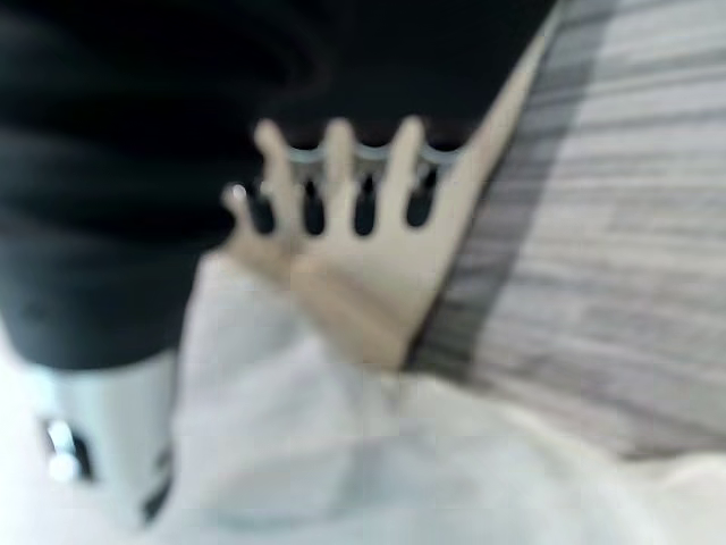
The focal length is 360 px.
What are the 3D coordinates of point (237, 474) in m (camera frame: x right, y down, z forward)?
(-0.043, 0.072, 0.142)

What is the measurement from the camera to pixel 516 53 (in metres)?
0.07

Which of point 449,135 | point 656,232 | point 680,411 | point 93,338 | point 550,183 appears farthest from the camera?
point 550,183

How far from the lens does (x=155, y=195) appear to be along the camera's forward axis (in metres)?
0.06

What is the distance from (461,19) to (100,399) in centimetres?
9.9

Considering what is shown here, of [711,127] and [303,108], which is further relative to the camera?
[711,127]

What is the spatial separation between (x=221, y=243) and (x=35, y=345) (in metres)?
0.04

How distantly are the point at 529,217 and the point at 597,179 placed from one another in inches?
3.18

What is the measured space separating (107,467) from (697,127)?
1.857 ft

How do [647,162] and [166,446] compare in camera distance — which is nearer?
[166,446]

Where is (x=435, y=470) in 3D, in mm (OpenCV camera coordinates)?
(39, 79, 156)

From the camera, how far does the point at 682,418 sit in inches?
11.89

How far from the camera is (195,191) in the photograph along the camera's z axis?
64 millimetres

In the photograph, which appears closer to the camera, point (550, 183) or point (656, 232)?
point (656, 232)

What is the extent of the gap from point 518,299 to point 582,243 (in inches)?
3.59

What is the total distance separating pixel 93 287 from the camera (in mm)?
63

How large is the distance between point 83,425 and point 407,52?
0.10 meters

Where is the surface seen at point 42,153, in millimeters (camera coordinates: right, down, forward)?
(-43, -19, 51)

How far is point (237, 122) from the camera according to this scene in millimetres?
63

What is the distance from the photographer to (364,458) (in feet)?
0.50

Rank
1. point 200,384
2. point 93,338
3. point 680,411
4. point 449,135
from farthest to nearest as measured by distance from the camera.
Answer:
point 680,411, point 200,384, point 449,135, point 93,338

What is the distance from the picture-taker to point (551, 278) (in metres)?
0.41

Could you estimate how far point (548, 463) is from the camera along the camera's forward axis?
178 millimetres
